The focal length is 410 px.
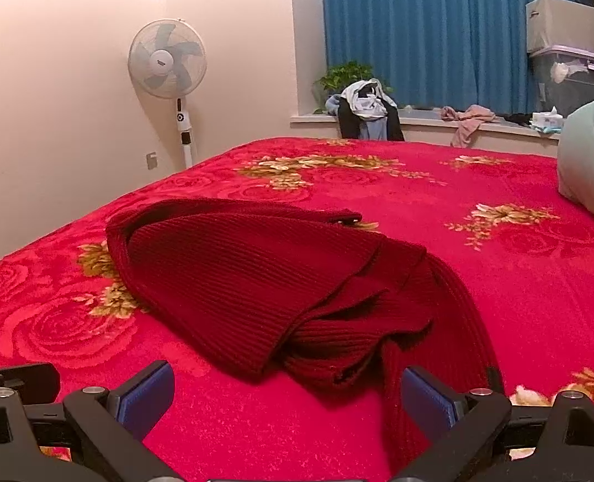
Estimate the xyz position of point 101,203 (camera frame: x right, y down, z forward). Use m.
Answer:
(-0.988, -0.202, 1.935)

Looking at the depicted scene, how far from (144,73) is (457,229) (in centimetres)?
188.2

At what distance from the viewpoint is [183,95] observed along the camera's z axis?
2.062 meters

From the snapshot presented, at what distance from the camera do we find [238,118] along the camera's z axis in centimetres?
226.0

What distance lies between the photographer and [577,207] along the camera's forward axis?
852mm

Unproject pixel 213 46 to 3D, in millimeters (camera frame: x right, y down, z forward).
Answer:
(-462, -1106, 2123)

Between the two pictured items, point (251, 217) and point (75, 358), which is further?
point (251, 217)

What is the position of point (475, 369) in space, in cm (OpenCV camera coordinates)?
(15.4, 10.7, 31.9)

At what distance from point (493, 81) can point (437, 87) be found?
1.253 ft

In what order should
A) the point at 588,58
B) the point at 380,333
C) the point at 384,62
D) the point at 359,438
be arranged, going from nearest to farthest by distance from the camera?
1. the point at 359,438
2. the point at 380,333
3. the point at 588,58
4. the point at 384,62

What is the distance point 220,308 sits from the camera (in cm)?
42.9

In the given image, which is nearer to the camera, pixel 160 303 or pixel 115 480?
pixel 115 480

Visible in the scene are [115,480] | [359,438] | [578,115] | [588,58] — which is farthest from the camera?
[588,58]

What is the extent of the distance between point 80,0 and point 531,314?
7.047 ft

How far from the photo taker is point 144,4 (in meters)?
1.986

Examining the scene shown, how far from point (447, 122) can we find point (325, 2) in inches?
51.09

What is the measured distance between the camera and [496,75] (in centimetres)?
228.5

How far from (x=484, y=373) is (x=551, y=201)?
0.779m

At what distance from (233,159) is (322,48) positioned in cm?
161.5

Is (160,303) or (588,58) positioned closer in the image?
(160,303)

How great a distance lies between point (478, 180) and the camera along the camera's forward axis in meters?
1.055

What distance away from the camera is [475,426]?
73 mm

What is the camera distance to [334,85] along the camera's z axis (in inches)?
90.20
